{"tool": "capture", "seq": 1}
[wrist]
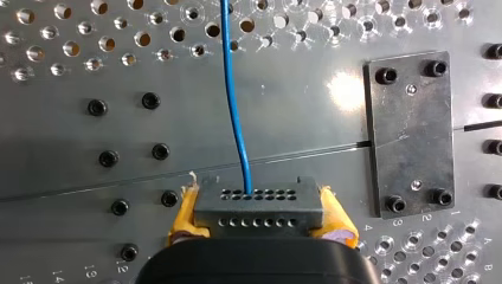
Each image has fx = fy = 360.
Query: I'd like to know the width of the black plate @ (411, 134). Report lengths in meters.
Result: 0.052 m.
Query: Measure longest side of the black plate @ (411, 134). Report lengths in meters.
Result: 0.099 m.
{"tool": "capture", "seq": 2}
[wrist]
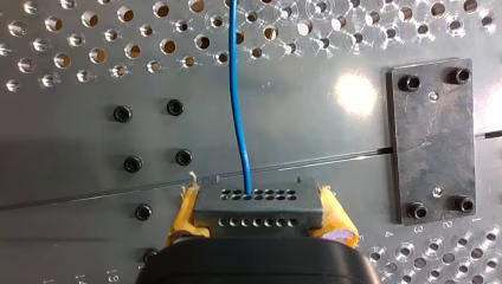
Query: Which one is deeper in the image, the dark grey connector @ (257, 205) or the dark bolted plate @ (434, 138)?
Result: The dark bolted plate.
